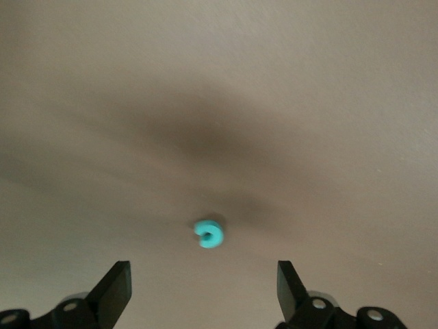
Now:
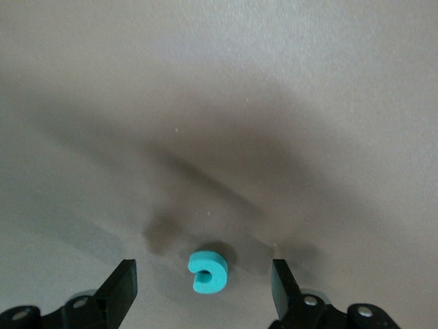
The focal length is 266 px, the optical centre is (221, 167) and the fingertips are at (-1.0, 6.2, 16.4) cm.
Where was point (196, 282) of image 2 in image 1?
[202, 240]
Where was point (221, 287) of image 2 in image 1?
[220, 242]
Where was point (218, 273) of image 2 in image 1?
[217, 233]
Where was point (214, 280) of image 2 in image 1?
[214, 238]
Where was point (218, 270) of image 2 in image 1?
[216, 231]
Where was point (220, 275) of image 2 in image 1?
[219, 234]
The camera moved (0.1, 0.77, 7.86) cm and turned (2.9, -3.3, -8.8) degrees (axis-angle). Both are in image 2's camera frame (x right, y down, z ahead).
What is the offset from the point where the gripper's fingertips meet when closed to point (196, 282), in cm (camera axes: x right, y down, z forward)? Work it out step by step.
Match in image 1: (202, 240)
Lens distortion: small
With the camera's turn undone = (202, 240) rotated by (-2.9, 3.3, 8.8) degrees = (205, 252)
Parallax in y = 252 - 282 = -30 px
Pixels from centre = 252 - 167 = 85 px
Depth = (focal length * move down - pixels from centre * move ahead) / parallax = (266 * 0.77 - 85 * 7.86) / (-30) = (204.82 - 668.1) / (-30) = -463.28 / (-30) = 15.4 cm
Right of the camera = (x - centre x) * depth / focal length = (196 - 221) * 15.4 / 266 = -1.4 cm
Down from the camera = (y - centre y) * depth / focal length = (282 - 167) * 15.4 / 266 = 6.7 cm
Offset = (right, down, depth) - fingertips = (-1.4, 6.7, 15.4) - (-1.0, 6.2, 16.4) = (-0.4, 0.5, -1.0) cm
Would closing now pinch that exact spot? yes
